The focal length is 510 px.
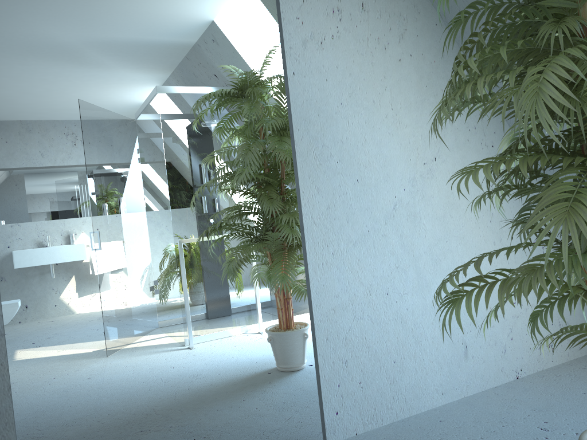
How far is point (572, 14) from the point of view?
1342mm

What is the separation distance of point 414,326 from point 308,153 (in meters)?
0.93

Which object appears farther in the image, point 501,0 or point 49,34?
point 49,34

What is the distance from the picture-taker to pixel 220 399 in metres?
1.92

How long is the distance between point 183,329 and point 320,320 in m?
0.57

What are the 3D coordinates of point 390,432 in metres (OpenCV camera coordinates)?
(0.41, 0.90, 2.15)

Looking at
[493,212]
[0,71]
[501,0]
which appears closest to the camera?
[501,0]

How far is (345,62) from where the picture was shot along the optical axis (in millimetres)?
2213

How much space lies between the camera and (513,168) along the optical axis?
1539mm

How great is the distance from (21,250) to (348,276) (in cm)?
124

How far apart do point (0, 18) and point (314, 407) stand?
1.82 metres

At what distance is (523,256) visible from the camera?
2.66 metres

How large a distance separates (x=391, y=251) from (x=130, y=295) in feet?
3.71

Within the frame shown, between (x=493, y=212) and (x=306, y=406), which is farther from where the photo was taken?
(x=493, y=212)

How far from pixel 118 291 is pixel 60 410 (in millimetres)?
420

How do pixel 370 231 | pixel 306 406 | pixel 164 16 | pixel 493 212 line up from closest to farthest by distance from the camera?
pixel 164 16 → pixel 306 406 → pixel 370 231 → pixel 493 212

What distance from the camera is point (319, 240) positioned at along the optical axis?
2.12 metres

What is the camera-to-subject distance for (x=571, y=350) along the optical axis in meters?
2.81

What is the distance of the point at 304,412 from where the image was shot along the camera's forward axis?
2.07 meters

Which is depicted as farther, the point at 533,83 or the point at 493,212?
the point at 493,212

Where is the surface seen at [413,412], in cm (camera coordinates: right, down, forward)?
(54, 87, 230)

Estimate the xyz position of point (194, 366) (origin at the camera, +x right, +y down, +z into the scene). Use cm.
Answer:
(-37, 54, 188)

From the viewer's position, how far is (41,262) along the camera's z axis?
5.46 ft
